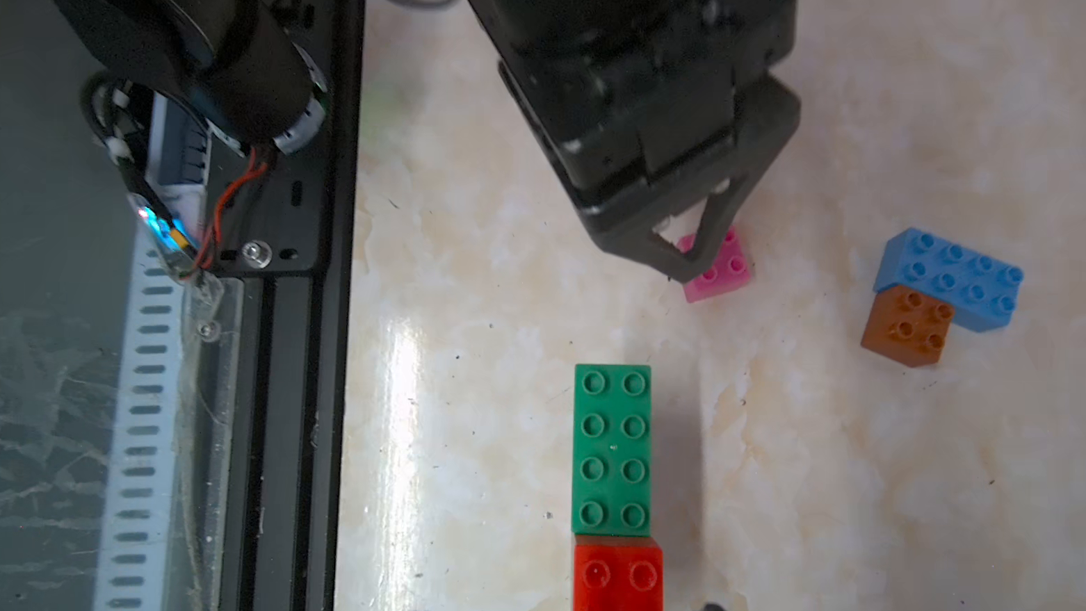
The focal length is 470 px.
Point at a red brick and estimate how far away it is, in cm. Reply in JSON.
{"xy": [617, 595], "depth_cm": 16.2}
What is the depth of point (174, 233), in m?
0.267
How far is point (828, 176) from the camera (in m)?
0.282
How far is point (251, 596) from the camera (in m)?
0.261
